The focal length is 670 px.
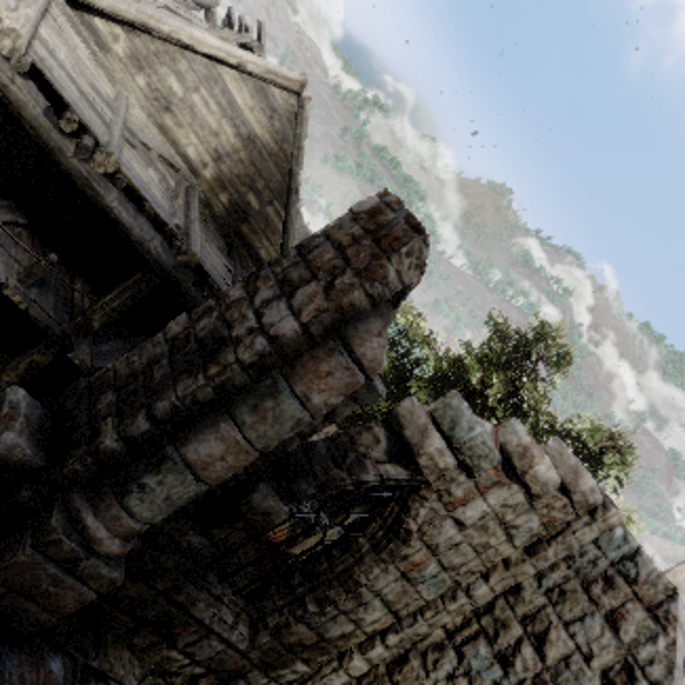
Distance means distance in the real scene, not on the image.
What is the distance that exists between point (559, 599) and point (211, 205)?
10.0 meters

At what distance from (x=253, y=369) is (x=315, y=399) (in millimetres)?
625

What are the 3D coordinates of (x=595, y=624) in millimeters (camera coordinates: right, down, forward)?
(3079, 3477, 8807)

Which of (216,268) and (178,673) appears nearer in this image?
(178,673)

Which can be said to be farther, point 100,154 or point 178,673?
point 100,154

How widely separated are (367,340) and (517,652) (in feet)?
17.3

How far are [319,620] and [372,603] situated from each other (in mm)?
741

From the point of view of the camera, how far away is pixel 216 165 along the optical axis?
45.9ft

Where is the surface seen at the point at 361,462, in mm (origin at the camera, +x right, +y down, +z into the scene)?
(176, 1387, 8030)

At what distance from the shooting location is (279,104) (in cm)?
1367

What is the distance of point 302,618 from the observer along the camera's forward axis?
352 inches

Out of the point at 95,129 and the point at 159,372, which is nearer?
the point at 159,372

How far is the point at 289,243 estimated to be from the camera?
15.7 meters

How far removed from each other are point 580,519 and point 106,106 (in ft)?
32.6

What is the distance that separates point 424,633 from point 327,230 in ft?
19.5

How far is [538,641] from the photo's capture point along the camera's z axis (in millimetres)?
8955

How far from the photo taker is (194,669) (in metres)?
8.86

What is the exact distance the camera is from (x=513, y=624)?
30.3 feet

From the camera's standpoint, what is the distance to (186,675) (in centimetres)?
886

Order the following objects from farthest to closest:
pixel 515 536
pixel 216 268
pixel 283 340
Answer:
pixel 216 268
pixel 515 536
pixel 283 340

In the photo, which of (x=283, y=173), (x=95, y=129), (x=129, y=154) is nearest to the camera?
(x=95, y=129)

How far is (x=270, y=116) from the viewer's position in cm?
1377

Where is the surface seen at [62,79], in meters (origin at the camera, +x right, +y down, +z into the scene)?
(-4.46, -4.18, 10.16)
